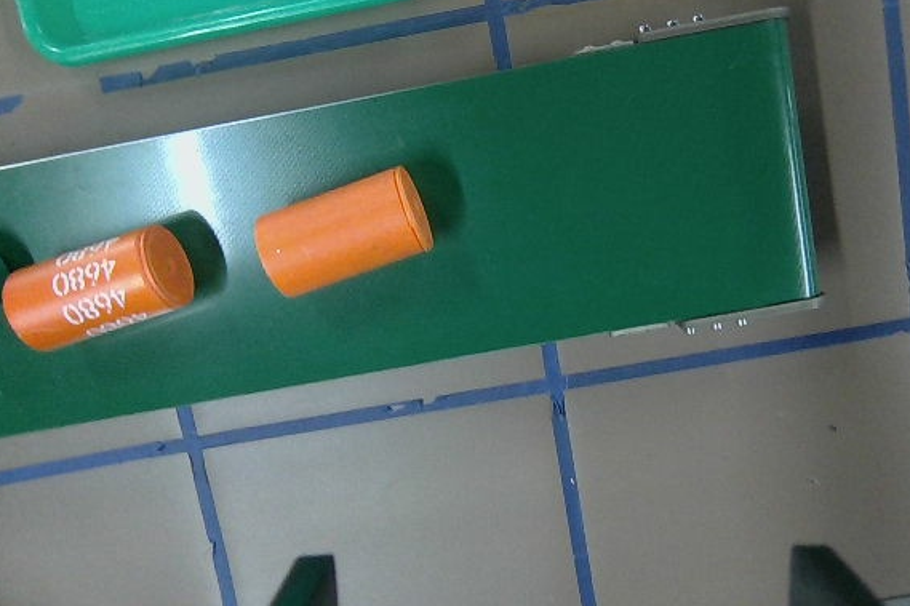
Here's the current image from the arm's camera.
**Question:** Give the along-axis distance from the fingertip plane to the orange cylinder at (363, 226).
1. 472 millimeters
2. 685 millimeters
3. 325 millimeters
4. 224 millimeters
**Answer:** 4

**Question:** Left or right of the gripper: the orange cylinder at (363, 226)?
1. right
2. left
**Answer:** 2

**Question:** Please tell me how far I should go up or down in the end effector's frame to center on the orange cylinder at (363, 226).
1. down by 70 millimeters
2. up by 70 millimeters
**Answer:** 2

